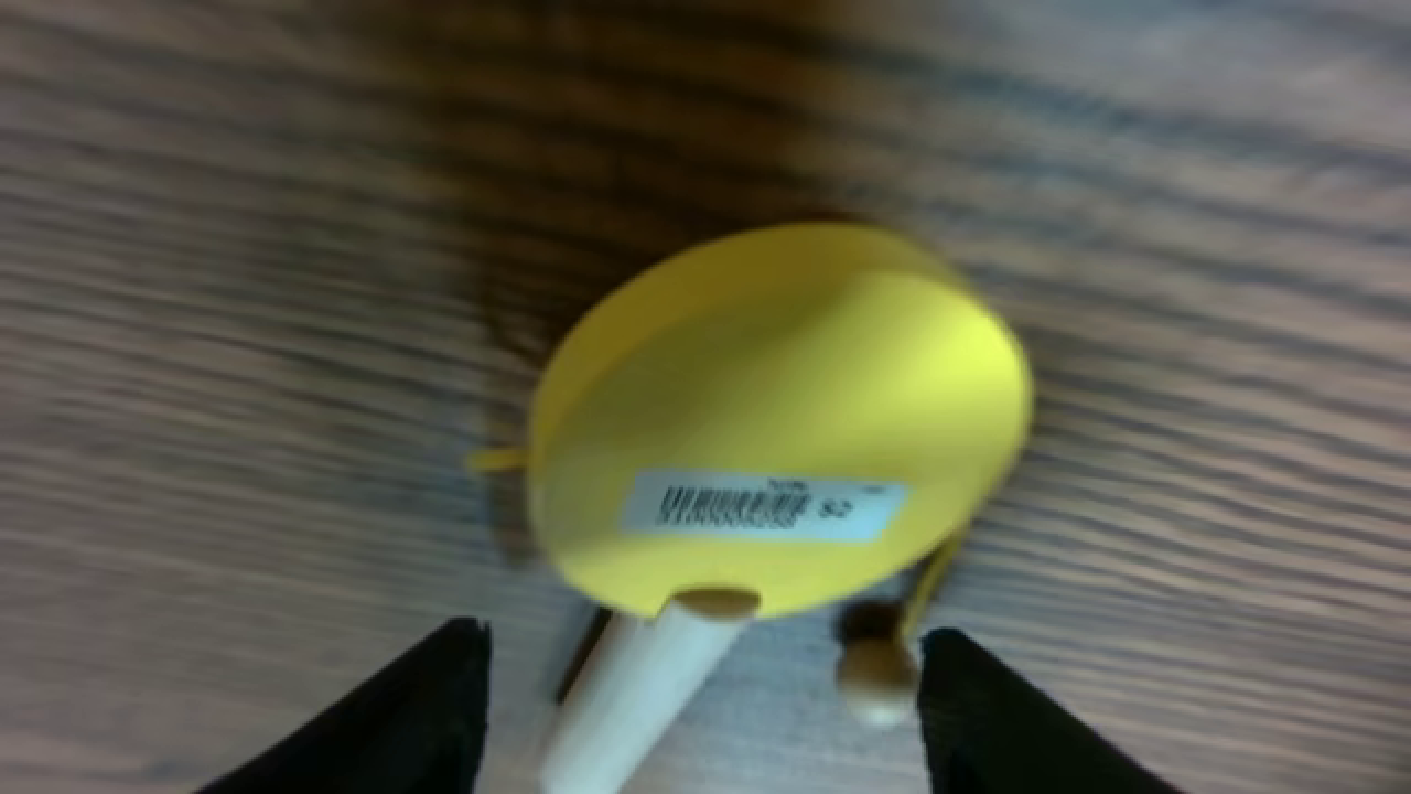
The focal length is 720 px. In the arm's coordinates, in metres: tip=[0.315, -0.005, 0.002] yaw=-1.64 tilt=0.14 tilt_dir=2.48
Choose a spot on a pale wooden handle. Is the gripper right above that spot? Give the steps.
Pale wooden handle: at (640, 695)
Where the gripper would land: (701, 652)
Offset right in the image ≈ -0.008 m
Offset up in the image ≈ -0.003 m
Image right, in the arm's axes = (cos(yaw), sin(yaw)) = (cos(-1.64), sin(-1.64)) = (-0.069, -0.998)
Image up, in the arm's axes = (-sin(yaw), cos(yaw)) = (0.998, -0.069)
Move = offset right × image right + offset up × image up = -0.008 × (-0.069, -0.998) + (-0.003) × (0.998, -0.069) = (-0.002, 0.008) m
Target = tip + move = (0.315, -0.005) + (-0.002, 0.008) = (0.313, 0.003) m
Distance to move = √((-0.002)² + 0.008²) = 0.008 m
Lined up (within 0.02 m)? 0.008 < 0.02, so yes
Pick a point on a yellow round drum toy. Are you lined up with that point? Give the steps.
Yellow round drum toy: at (783, 442)
Where the gripper would land: (701, 652)
Offset right in the image ≈ 0.008 m
Offset up in the image ≈ 0.042 m
Image right, in the arm's axes = (cos(yaw), sin(yaw)) = (cos(-1.64), sin(-1.64)) = (-0.069, -0.998)
Image up, in the arm's axes = (-sin(yaw), cos(yaw)) = (0.998, -0.069)
Move = offset right × image right + offset up × image up = 0.008 × (-0.069, -0.998) + 0.042 × (0.998, -0.069) = (0.041, -0.011) m
Target = tip + move = (0.315, -0.005) + (0.041, -0.011) = (0.356, -0.016) m
Distance to move = √(0.041² + (-0.011)²) = 0.042 m
Lined up (within 0.02 m)? 0.042 ≥ 0.02, so no
